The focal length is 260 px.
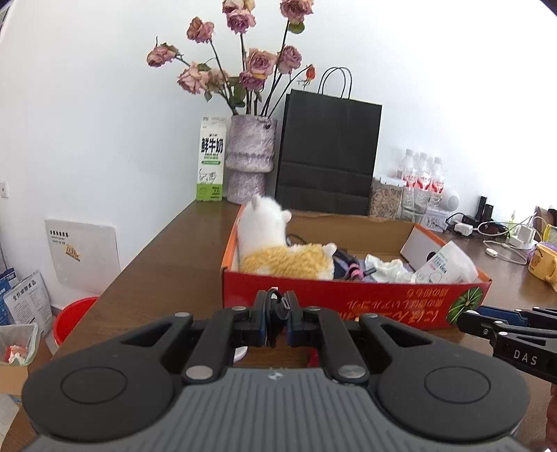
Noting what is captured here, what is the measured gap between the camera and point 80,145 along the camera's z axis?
2.357 feet

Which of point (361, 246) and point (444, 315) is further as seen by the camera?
point (361, 246)

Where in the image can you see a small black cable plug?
(280,309)

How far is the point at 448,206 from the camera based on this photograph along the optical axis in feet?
2.463

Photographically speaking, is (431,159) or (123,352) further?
(431,159)

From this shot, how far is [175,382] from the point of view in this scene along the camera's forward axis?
0.054 meters

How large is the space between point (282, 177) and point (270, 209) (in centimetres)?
40.5

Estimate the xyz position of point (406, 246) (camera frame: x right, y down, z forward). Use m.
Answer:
(0.252, 0.028, 0.461)

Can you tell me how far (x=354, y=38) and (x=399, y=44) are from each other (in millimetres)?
164

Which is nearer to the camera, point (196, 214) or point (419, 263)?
point (419, 263)

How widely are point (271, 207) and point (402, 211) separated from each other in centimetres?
54.0

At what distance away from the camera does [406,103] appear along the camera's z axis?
69.6cm

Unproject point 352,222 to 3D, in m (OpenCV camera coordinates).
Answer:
(0.136, -0.017, 0.448)

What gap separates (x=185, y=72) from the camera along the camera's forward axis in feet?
1.562

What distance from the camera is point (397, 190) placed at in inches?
26.99

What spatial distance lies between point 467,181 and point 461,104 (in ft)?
0.970

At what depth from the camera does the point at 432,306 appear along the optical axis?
24.6 centimetres

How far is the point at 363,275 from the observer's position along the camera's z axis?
0.304 metres
